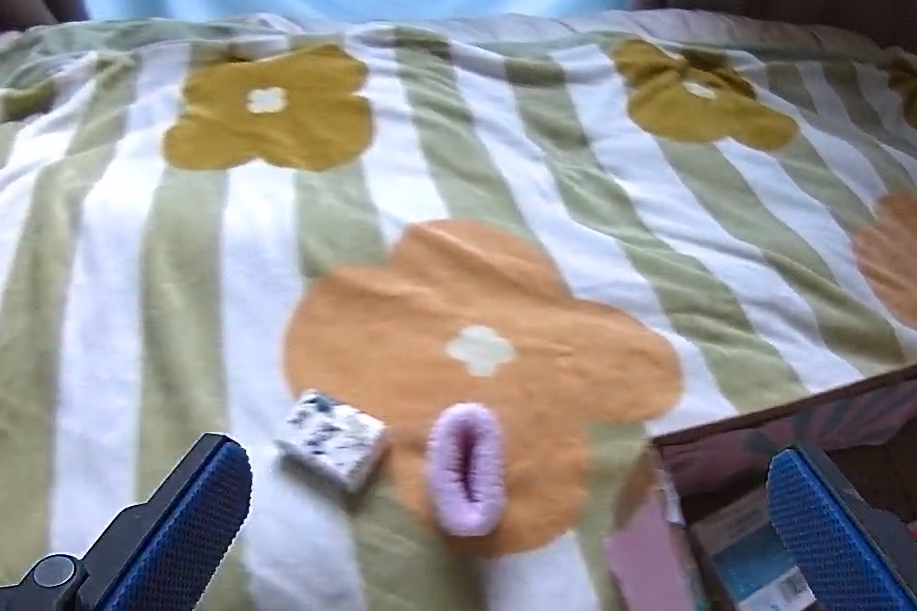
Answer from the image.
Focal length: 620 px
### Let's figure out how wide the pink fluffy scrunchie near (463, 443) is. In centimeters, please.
Something like 4.4 cm.

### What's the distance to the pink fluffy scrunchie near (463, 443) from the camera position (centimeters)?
Approximately 34.9 cm.

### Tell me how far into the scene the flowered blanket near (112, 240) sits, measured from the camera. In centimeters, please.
It's roughly 44.7 cm from the lens.

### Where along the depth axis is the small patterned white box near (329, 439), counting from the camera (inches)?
Its depth is about 14.4 in.

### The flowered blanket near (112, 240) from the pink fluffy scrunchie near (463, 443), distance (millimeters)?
350 mm or so.

